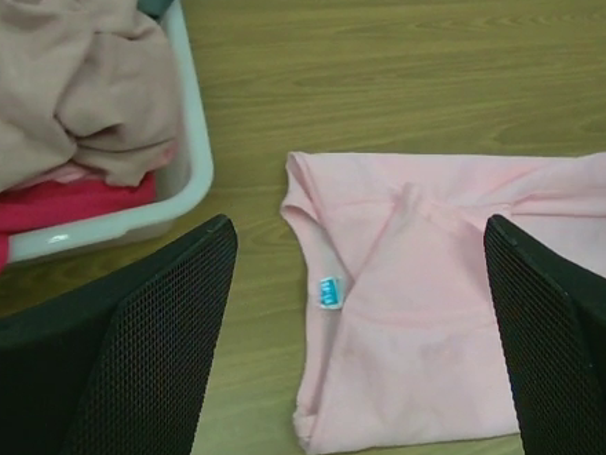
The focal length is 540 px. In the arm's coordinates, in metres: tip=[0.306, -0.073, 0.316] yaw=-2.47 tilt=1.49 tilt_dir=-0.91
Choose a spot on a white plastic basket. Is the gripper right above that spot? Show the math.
White plastic basket: pixel (185, 181)
Going straight down, the gripper lands at: (301, 418)
Offset right in the picture ≈ -0.097 m
Offset up in the picture ≈ 0.136 m
Picture right, in the arm's axes = (cos(yaw), sin(yaw)) = (cos(-2.47), sin(-2.47)) = (-0.783, -0.622)
Picture up, in the arm's axes = (-sin(yaw), cos(yaw)) = (0.622, -0.783)
Move = offset right × picture right + offset up × picture up = -0.097 × (-0.783, -0.622) + 0.136 × (0.622, -0.783) = (0.161, -0.046) m
Goal = tip + move = (0.306, -0.073) + (0.161, -0.046) = (0.467, -0.119) m
Distance to move = √(0.161² + (-0.046)²) = 0.167 m
Lined up (within 0.02 m)? 0.167 ≥ 0.02, so no
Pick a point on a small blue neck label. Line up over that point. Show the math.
Small blue neck label: pixel (331, 290)
Going straight down, the gripper lands at: (301, 418)
Offset right in the picture ≈ 0.016 m
Offset up in the picture ≈ 0.097 m
Picture right, in the arm's axes = (cos(yaw), sin(yaw)) = (cos(-2.47), sin(-2.47)) = (-0.783, -0.622)
Picture up, in the arm's axes = (-sin(yaw), cos(yaw)) = (0.622, -0.783)
Move = offset right × picture right + offset up × picture up = 0.016 × (-0.783, -0.622) + 0.097 × (0.622, -0.783) = (0.048, -0.086) m
Goal = tip + move = (0.306, -0.073) + (0.048, -0.086) = (0.354, -0.159) m
Distance to move = √(0.048² + (-0.086)²) = 0.098 m
Lined up already (within 0.02 m)? 0.098 ≥ 0.02, so no
